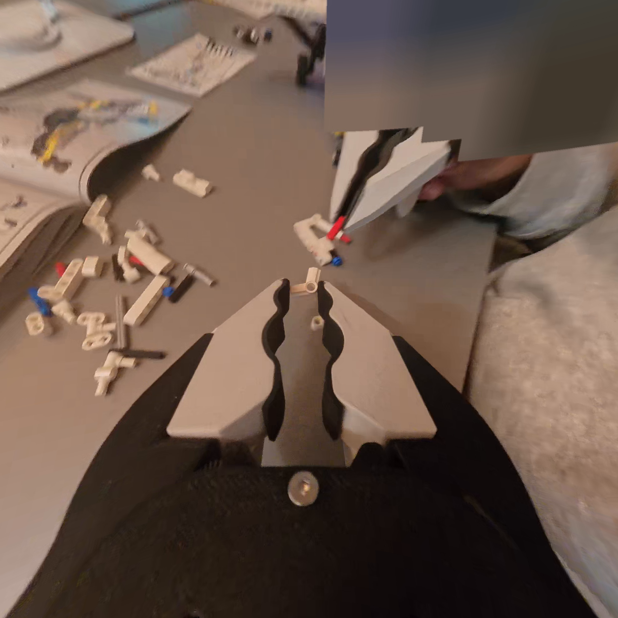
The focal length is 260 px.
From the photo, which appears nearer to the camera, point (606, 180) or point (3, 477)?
point (3, 477)

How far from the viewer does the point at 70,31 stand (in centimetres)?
34.0

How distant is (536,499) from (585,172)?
0.253 meters

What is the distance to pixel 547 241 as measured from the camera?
10.68 inches

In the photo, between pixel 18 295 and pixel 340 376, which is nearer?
pixel 340 376

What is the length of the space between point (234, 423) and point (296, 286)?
3.69 inches

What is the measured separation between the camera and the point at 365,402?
71 mm

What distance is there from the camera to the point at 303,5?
9.86 inches

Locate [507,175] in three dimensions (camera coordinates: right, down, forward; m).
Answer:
(0.167, -0.111, 0.222)

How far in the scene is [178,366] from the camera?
0.081 meters

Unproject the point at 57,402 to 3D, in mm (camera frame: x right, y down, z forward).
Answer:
(-142, 53, 146)

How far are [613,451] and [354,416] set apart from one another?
139 millimetres

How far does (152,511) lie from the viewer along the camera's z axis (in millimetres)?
47

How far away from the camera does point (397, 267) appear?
0.224m

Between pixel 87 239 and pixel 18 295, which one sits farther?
pixel 87 239

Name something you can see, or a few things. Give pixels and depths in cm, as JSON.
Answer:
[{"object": "red pin", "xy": [334, 229], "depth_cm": 14.6}, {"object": "grey table", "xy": [252, 160], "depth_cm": 26.9}, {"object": "small white angled connector", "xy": [308, 286], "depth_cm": 15.1}, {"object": "small white sub-assembly", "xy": [315, 241], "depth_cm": 21.8}, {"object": "partly built model", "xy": [306, 62], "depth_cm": 33.0}]

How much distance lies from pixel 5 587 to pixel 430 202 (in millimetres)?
379

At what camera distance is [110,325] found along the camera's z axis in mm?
165
